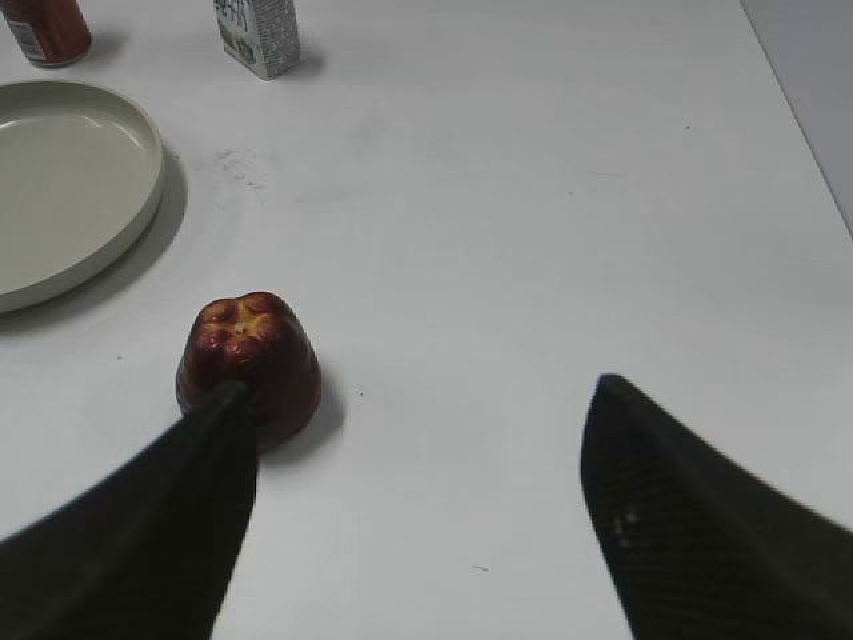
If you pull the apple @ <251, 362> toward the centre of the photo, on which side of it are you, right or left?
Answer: right
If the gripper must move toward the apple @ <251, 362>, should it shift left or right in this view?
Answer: left
